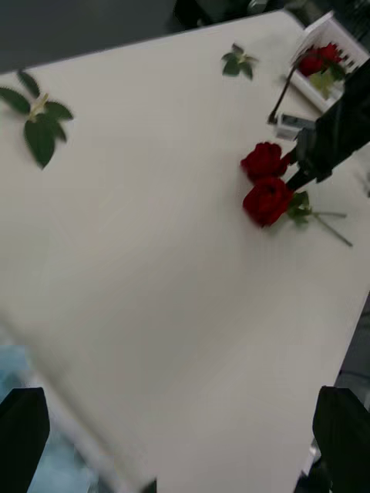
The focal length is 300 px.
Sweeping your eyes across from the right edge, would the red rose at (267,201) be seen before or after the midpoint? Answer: before
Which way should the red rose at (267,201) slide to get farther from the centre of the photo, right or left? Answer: right
